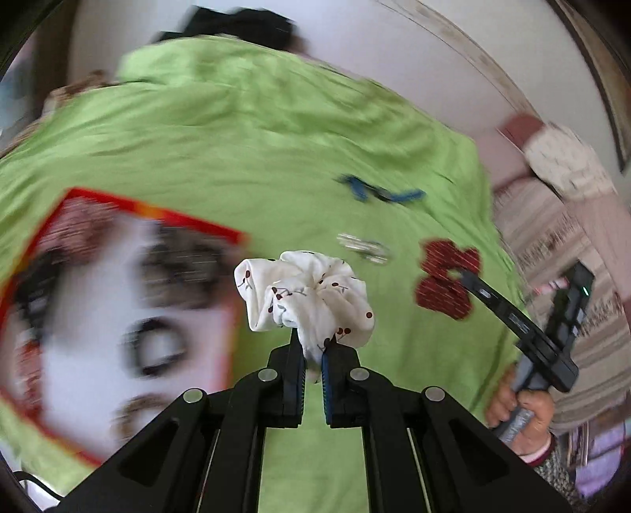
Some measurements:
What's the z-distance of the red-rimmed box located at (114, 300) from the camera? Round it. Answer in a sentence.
The range from the camera to the red-rimmed box located at (114, 300) is 7 inches.
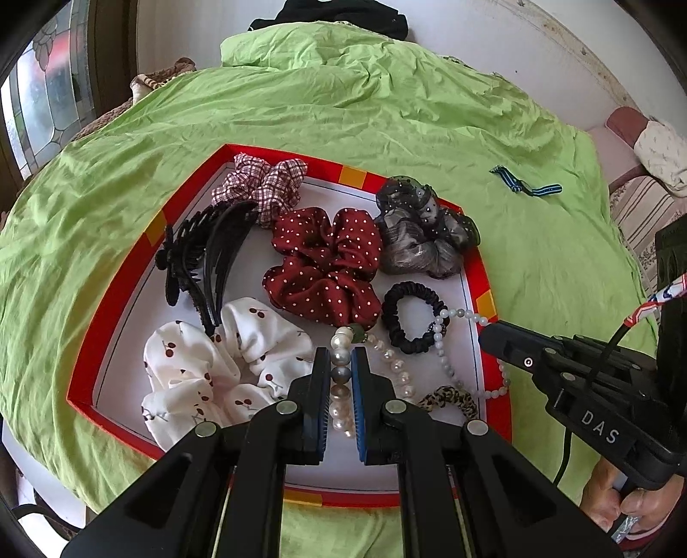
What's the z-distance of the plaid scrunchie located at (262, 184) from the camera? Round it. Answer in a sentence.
The range from the camera to the plaid scrunchie located at (262, 184) is 8 inches.
